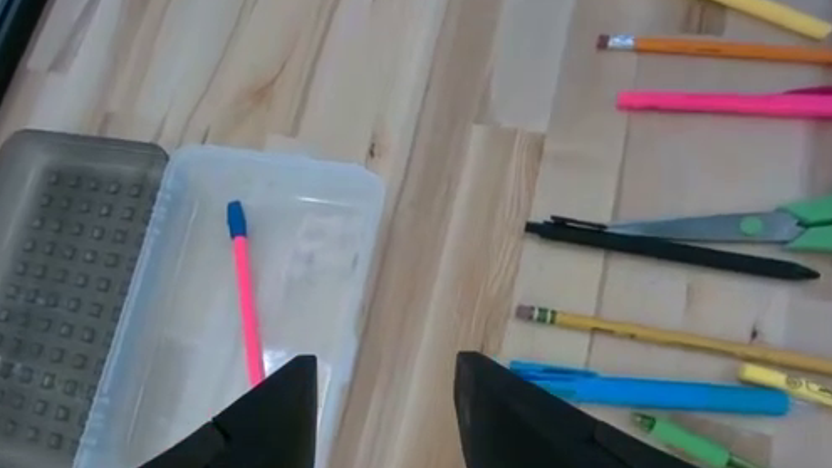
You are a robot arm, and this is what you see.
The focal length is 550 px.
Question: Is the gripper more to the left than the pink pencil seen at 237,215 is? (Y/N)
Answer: N

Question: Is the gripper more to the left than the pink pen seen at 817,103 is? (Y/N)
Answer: Y

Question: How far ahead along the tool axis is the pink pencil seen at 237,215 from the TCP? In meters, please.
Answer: 0.24 meters

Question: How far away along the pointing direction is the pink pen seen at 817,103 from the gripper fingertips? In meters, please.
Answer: 0.21 meters

